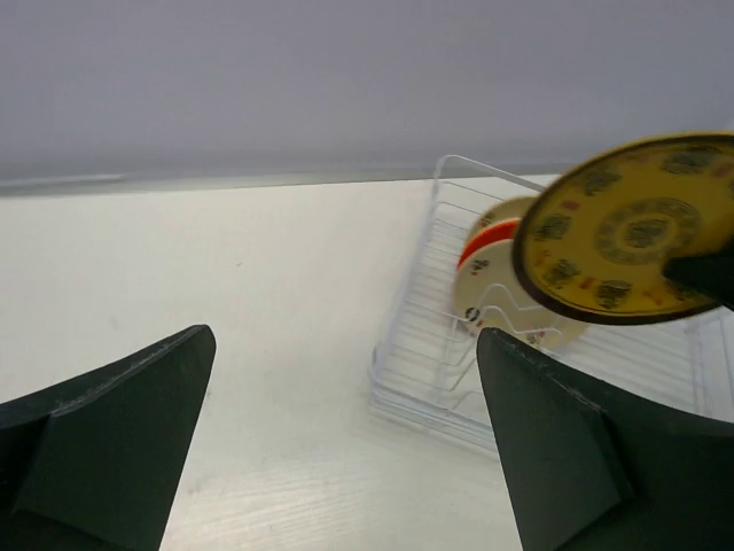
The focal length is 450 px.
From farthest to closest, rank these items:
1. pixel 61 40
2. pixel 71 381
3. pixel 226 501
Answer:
pixel 61 40, pixel 226 501, pixel 71 381

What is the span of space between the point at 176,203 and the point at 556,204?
1.606 feet

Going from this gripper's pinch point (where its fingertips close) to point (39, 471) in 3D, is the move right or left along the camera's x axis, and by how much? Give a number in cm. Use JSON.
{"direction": "left", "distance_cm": 4.6}

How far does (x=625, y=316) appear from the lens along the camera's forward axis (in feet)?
0.98

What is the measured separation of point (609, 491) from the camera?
7.1cm

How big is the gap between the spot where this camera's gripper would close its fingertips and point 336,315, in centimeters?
37.4

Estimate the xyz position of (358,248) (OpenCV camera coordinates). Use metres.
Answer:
(-0.005, -0.044, 0.580)

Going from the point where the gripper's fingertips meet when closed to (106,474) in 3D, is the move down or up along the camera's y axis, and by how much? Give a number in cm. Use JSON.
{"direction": "down", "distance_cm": 2.1}

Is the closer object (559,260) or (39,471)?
(39,471)

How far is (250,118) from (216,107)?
4.4cm

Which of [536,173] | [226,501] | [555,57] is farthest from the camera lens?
[536,173]

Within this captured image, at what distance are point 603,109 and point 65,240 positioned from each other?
0.79 m

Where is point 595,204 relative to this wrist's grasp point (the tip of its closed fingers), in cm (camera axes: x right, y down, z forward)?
(13.7, -6.1, 10.2)

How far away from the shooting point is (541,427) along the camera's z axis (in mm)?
98

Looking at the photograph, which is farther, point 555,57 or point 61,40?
point 555,57

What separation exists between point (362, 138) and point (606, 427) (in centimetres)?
60.7

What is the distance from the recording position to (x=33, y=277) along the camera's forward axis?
0.50 m

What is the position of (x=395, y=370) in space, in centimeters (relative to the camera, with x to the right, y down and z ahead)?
(3.6, 9.6, 49.4)

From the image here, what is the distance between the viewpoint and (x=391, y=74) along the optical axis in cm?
55.7

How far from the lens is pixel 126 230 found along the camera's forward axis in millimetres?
554

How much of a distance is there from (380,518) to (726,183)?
365 millimetres

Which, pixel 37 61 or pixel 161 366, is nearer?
pixel 161 366

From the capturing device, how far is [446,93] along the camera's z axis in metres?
0.60

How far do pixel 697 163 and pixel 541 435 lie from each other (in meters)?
0.20

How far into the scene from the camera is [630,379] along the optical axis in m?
0.52

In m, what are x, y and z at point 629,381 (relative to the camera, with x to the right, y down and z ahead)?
(0.311, 0.115, 0.518)

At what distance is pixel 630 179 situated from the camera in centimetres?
23.6
